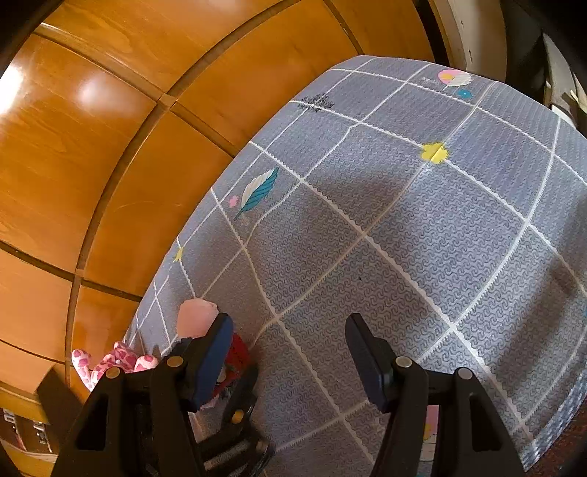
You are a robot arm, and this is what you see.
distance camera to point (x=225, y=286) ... 10 in
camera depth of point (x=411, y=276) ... 6 in
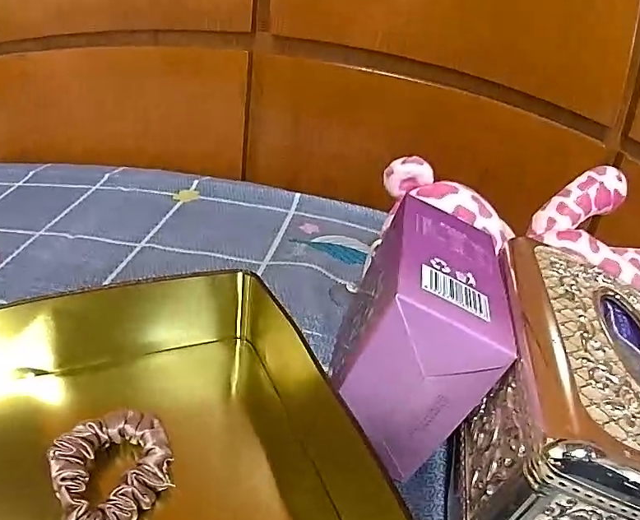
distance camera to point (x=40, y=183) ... 20 in
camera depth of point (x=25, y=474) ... 8 in
